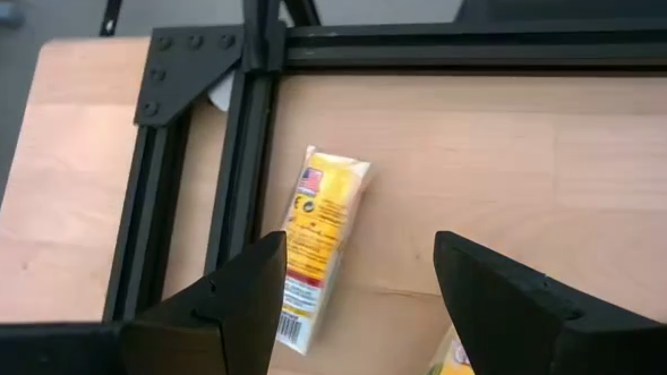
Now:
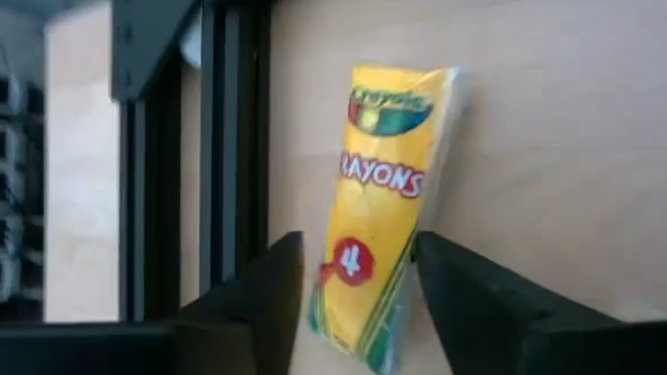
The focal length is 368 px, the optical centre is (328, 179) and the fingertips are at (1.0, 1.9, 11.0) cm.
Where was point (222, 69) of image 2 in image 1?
[247, 119]
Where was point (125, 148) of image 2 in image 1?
[136, 165]
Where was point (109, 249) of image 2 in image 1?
[81, 253]
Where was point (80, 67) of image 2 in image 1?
[77, 88]
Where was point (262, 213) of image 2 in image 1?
[258, 229]
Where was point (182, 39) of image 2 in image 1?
[210, 90]
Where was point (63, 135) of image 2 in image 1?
[45, 144]
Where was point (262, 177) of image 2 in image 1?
[260, 200]
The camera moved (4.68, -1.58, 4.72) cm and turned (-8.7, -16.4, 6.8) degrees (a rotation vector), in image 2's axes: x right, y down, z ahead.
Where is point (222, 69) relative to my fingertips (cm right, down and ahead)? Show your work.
In image 1: (247, 119)
Lens distortion: small
Without the rotation = (247, 119) rotated by (8.7, 16.4, -6.8) degrees = (343, 66)
Shift in x = 343 − 222 = 121 px
Pixels from centre = 343 − 328 = 15 px
Depth = (focal length × move right − pixels from centre × move ahead) / shift = (368 × 4.68 − 15 × 4.72) / 121 = (1722.24 − 70.8) / 121 = 1651.44 / 121 = 13.6 cm
Right of the camera = (x − centre x) × depth / focal length = (222 − 328) × 13.6 / 368 = -3.9 cm
Down from the camera = (y − centre y) × depth / focal length = (69 − 179) × 13.6 / 368 = -4.1 cm
Offset = (right, down, depth) − fingertips = (-3.9, -4.1, 13.6) − (1.0, 1.9, 11.0) = (-4.9, -6.0, 2.6) cm
Would closing now pinch that exact spot? no
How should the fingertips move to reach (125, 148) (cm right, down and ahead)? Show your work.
In image 1: (136, 165)
Lens distortion: small
Without the rotation = (136, 165) rotated by (8.7, 16.4, -6.8) degrees = (250, 127)
Shift in x = 250 − 125 = 125 px
Pixels from centre = 250 − 328 = -78 px
Depth = (focal length × move right − pixels from centre × move ahead) / shift = (368 × 4.68 − (-78) × 4.72) / 125 = (1722.24 − (-368.16)) / 125 = 2090.4 / 125 = 16.7 cm
Right of the camera = (x − centre x) × depth / focal length = (125 − 328) × 16.7 / 368 = -9.2 cm
Down from the camera = (y − centre y) × depth / focal length = (148 − 179) × 16.7 / 368 = -1.4 cm
Offset = (right, down, depth) − fingertips = (-9.2, -1.4, 16.7) − (1.0, 1.9, 11.0) = (-10.2, -3.3, 5.7) cm
Would closing now pinch that exact spot? no
